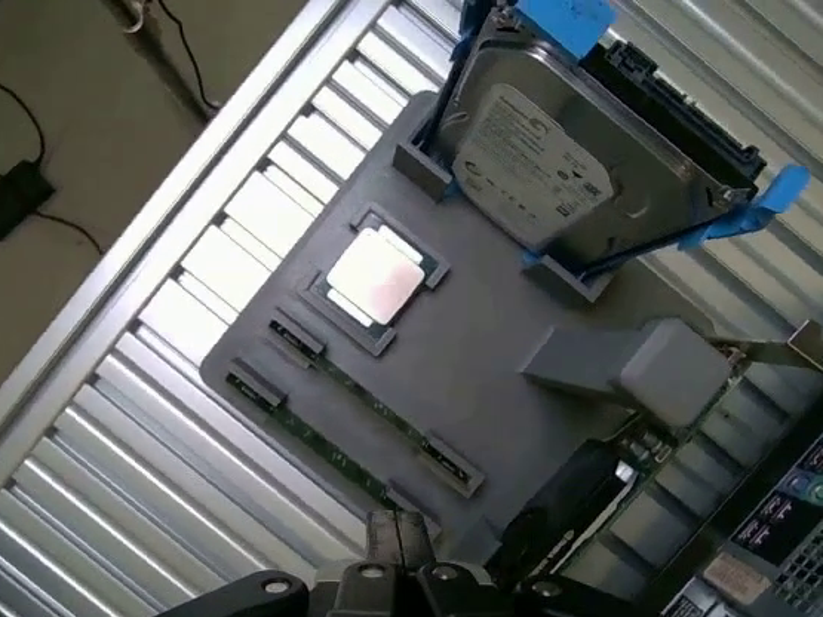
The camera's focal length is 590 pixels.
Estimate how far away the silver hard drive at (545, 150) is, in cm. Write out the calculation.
Physical size ≈ 10.3 cm
Endpoints: (452, 92), (675, 231)
Apparent size = √((675 − 452)² + (231 − 92)²) = 263 px
Depth = focal length × physical size ÷ apparent size = 590 × 10.3 ÷ 263 = 23.1 cm
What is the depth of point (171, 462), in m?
0.345
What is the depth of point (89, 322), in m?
0.346
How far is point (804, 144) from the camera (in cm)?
33.3
